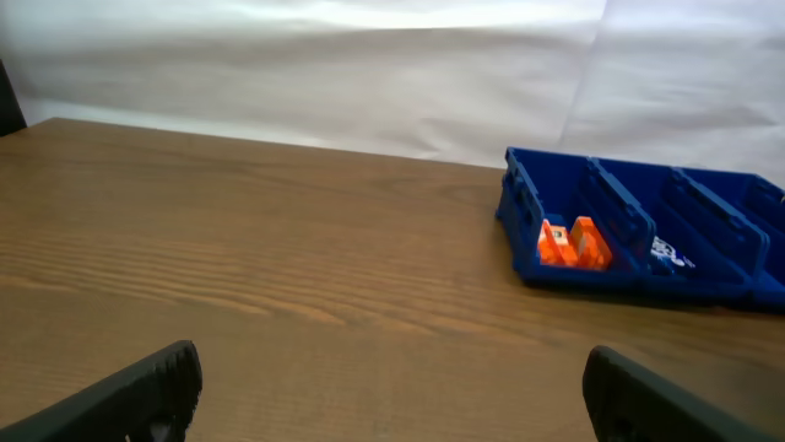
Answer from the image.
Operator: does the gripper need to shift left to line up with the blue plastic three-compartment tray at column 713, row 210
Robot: no
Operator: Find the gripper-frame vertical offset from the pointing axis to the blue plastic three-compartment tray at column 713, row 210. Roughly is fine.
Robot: 9 centimeters down
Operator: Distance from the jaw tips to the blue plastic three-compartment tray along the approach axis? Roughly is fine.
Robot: 30 centimeters
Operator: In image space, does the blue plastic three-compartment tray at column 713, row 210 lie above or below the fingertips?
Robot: above
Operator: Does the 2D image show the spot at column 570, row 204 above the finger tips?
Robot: yes
